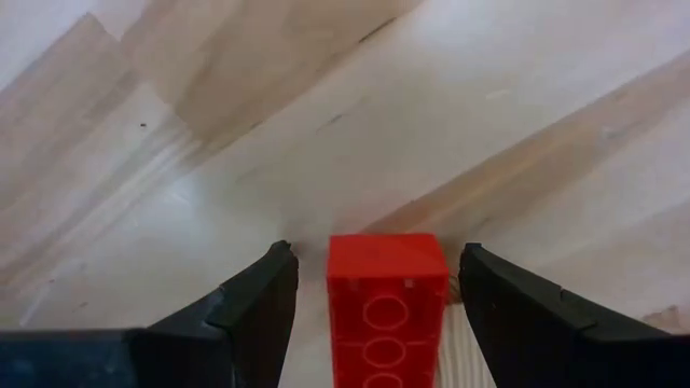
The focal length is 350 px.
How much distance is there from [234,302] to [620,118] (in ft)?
0.363

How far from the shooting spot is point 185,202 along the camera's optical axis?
0.355 feet

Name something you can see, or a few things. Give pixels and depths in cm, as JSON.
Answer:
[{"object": "red block", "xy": [385, 307], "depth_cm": 9.3}]

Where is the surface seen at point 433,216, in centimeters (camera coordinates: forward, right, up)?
(11.1, 2.7, -0.6)

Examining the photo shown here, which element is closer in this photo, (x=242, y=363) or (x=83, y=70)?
(x=242, y=363)

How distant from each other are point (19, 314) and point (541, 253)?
191 mm

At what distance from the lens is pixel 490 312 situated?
0.280ft

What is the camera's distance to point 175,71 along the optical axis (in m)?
0.090

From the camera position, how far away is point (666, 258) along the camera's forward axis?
11.9 cm

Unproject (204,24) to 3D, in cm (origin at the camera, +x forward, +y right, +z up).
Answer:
(8.5, -3.5, 4.2)

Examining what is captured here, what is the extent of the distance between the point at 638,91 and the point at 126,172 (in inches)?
5.76

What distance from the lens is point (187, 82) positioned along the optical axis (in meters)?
0.091

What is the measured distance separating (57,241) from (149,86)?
0.067 m

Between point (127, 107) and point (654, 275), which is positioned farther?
point (654, 275)

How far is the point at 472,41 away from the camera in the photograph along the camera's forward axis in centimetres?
8.7

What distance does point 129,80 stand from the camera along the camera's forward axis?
3.58 inches

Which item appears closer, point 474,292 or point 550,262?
point 474,292

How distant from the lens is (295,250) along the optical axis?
11.7cm
